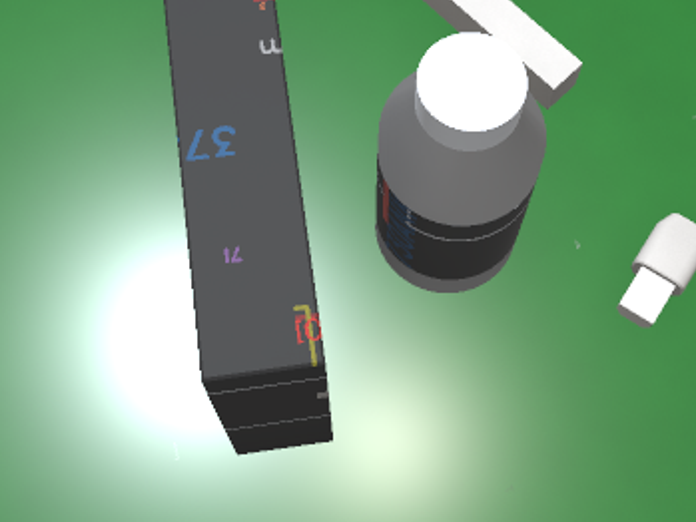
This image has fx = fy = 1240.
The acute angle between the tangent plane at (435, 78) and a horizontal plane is 0°.
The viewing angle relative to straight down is 19°.
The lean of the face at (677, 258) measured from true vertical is 89°.
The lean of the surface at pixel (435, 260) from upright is 0°.
